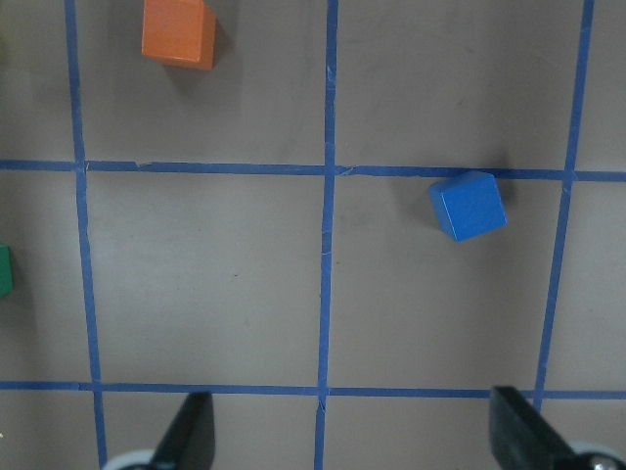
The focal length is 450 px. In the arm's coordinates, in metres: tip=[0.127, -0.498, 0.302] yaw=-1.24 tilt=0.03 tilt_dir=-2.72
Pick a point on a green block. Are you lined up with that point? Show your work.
Green block: at (5, 254)
Where the gripper would land: (326, 250)
Offset right in the picture ≈ -0.326 m
Offset up in the picture ≈ 0.005 m
Picture right, in the arm's axes = (cos(yaw), sin(yaw)) = (cos(-1.24), sin(-1.24)) = (0.325, -0.946)
Picture up, in the arm's axes = (-sin(yaw), cos(yaw)) = (0.946, 0.325)
Move = offset right × picture right + offset up × picture up = -0.326 × (0.325, -0.946) + 0.005 × (0.946, 0.325) = (-0.101, 0.310) m
New position = tip + move = (0.127, -0.498) + (-0.101, 0.310) = (0.026, -0.188) m
Length of the move = √((-0.101)² + 0.310²) = 0.326 m
Lined up (within 0.02 m)? 0.326 ≥ 0.02, so no
